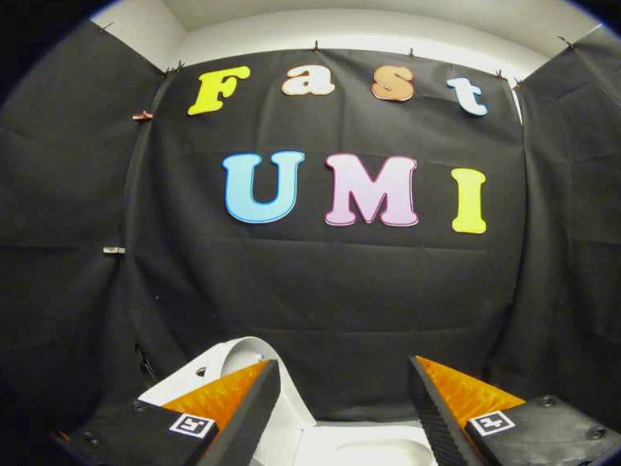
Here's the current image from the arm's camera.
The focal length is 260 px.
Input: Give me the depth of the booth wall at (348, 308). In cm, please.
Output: The booth wall at (348, 308) sits about 91.7 cm away.
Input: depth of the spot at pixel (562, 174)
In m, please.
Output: The depth is 0.676 m.
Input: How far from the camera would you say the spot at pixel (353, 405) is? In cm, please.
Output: 91.2 cm from the camera.
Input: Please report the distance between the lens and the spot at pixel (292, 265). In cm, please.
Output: Looks like 94.6 cm.
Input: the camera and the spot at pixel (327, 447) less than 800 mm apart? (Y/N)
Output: Y
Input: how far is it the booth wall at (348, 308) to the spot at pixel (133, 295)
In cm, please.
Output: 99.2 cm or so.
